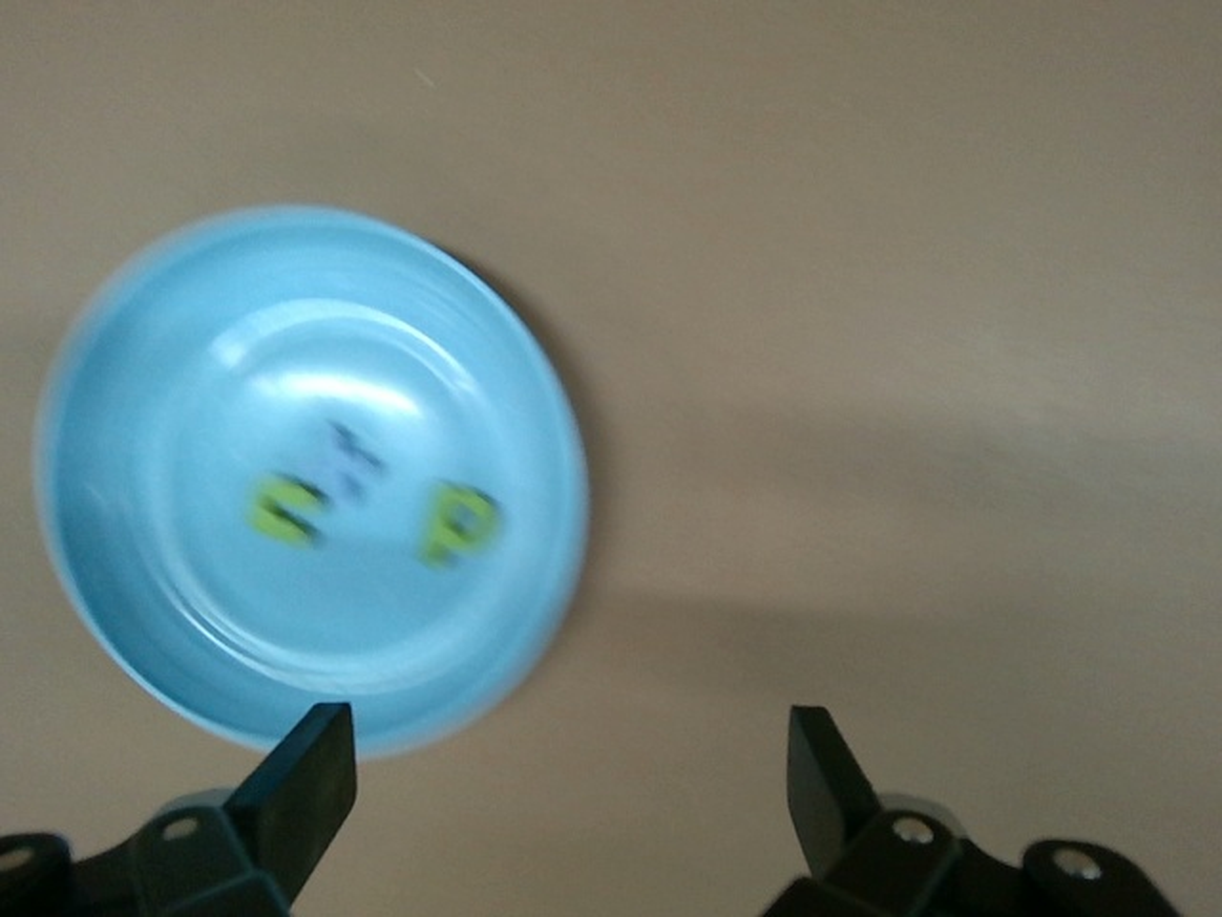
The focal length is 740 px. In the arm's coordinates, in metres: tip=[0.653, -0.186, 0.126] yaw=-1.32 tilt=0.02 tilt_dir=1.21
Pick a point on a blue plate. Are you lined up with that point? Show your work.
Blue plate: pixel (312, 469)
Where the gripper would land: (598, 599)
Gap right in the picture ≈ -0.110 m
Gap up in the picture ≈ 0.055 m
Picture right, in the arm's axes = (cos(yaw), sin(yaw)) = (cos(-1.32), sin(-1.32)) = (0.248, -0.969)
Picture up, in the arm's axes = (-sin(yaw), cos(yaw)) = (0.969, 0.248)
Move = gap right * picture right + gap up * picture up = -0.110 * (0.248, -0.969) + 0.055 * (0.969, 0.248) = (0.026, 0.120) m
New position = tip + move = (0.653, -0.186) + (0.026, 0.120) = (0.679, -0.066) m
Length of the move = sqrt(0.026^2 + 0.120^2) = 0.123 m
Lined up (within 0.02 m)? 0.123 >= 0.02, so no
